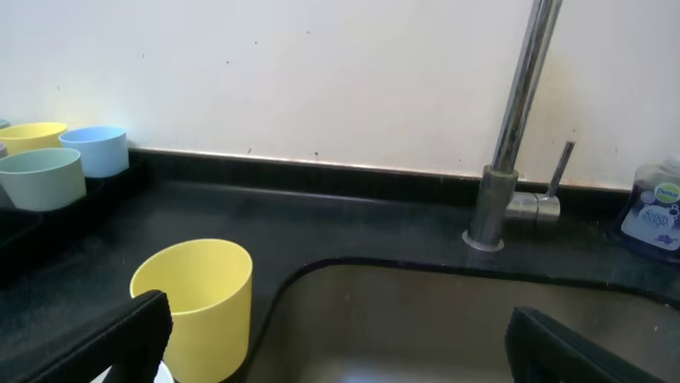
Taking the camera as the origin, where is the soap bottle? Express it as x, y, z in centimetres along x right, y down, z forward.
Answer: (34.4, 3.1, 38.2)
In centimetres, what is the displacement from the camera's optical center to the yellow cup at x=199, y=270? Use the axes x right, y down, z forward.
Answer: (-10.4, 5.7, 25.9)
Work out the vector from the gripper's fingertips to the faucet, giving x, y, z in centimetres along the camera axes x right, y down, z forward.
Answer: (17.7, -2.5, 27.2)
